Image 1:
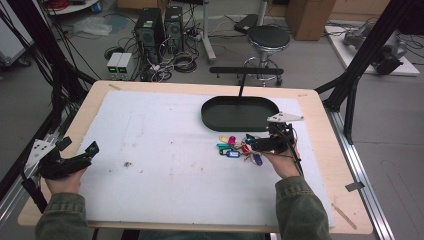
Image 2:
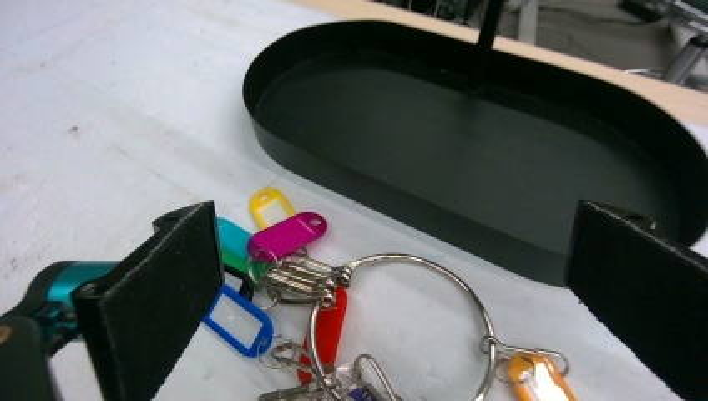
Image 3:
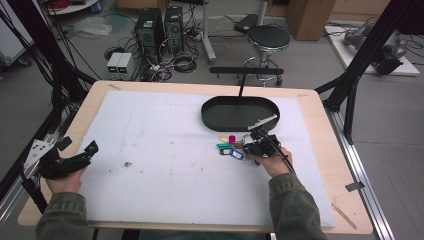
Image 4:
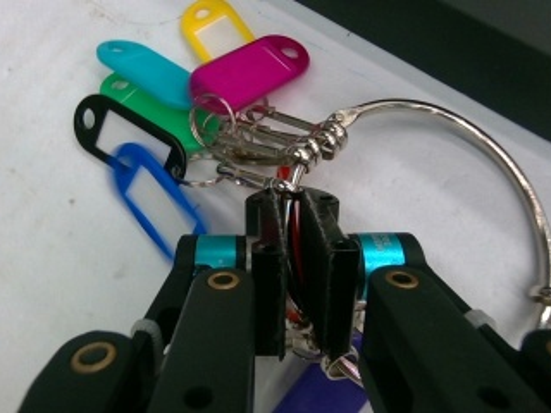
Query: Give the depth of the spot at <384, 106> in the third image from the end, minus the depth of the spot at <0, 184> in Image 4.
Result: 0.151 m.
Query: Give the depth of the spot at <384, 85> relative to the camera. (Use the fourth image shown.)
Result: 0.140 m.
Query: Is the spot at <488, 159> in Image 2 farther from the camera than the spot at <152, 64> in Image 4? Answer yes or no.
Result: Yes.
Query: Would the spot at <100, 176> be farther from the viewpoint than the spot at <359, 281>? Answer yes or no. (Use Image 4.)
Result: Yes.
